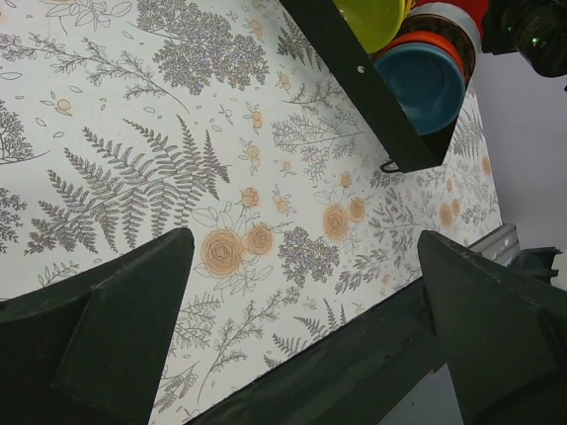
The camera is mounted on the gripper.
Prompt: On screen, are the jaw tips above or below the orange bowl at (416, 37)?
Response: below

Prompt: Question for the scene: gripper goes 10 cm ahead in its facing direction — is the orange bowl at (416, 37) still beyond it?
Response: yep

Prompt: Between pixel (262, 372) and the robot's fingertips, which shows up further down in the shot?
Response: pixel (262, 372)

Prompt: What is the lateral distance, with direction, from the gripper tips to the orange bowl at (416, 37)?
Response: 11.9 cm to the right

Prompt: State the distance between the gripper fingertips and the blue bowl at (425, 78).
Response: approximately 36.1 cm

